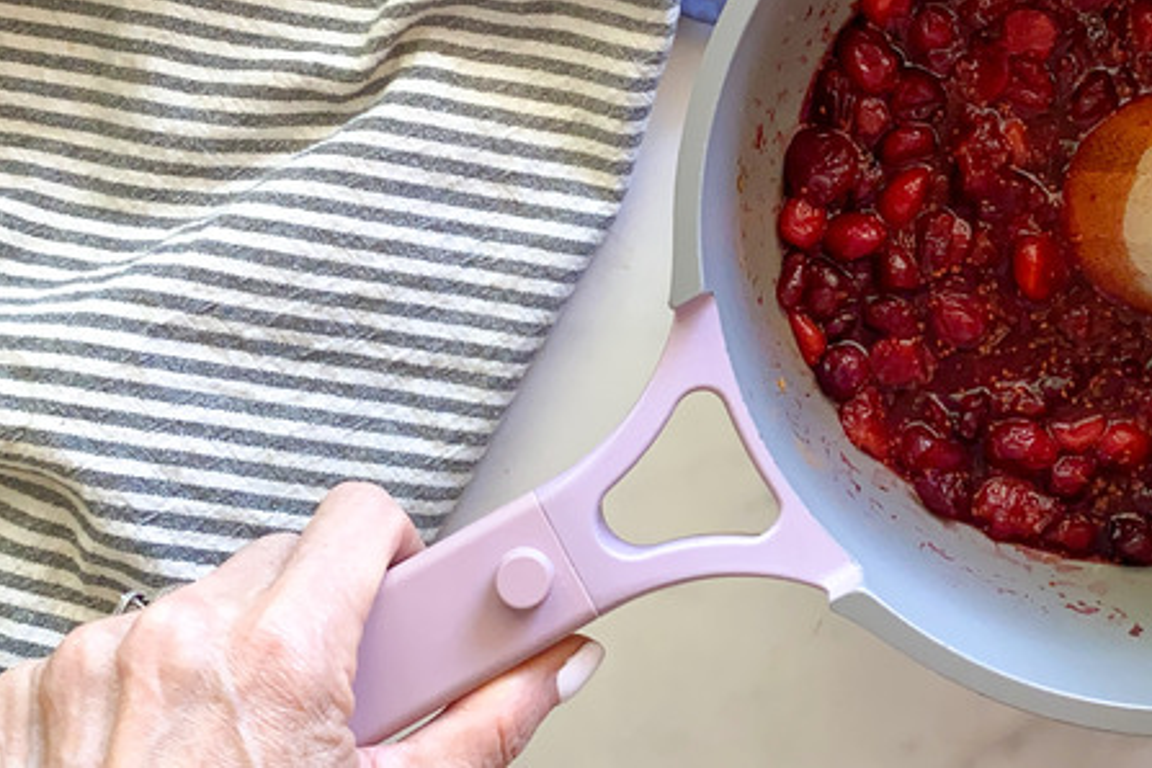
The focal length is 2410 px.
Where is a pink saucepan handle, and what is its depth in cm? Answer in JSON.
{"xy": [568, 557], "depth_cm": 48.8}
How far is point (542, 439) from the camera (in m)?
0.596
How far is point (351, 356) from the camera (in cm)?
57.2
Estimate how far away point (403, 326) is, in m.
0.572
